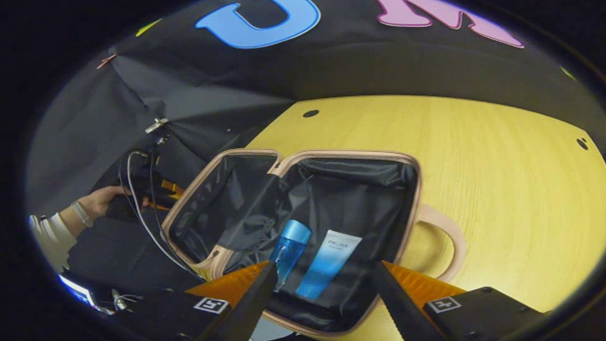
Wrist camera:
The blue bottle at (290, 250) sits 0.247 m from the camera.
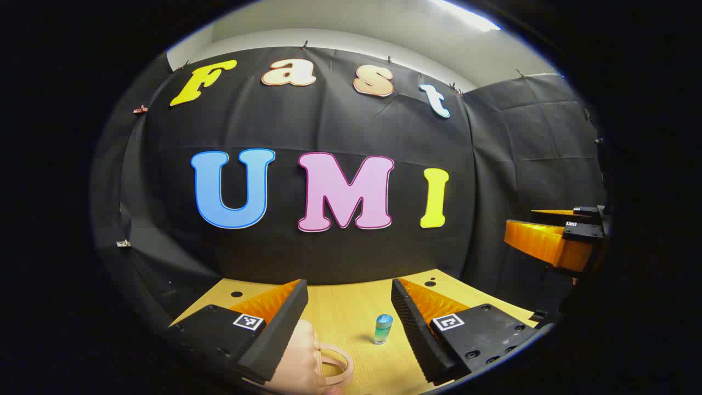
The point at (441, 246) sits 0.783 m from the camera.
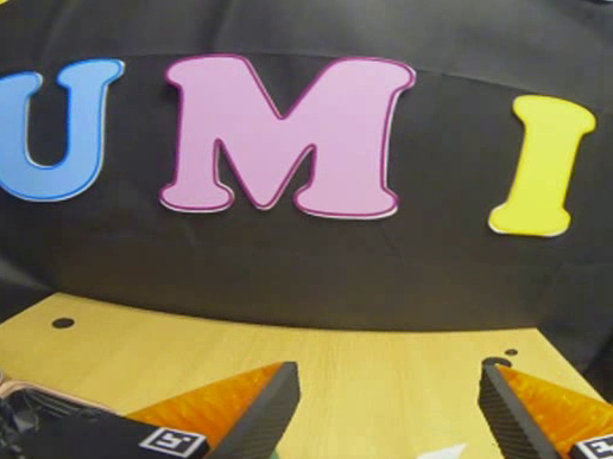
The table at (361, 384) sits 0.523 m from the camera.
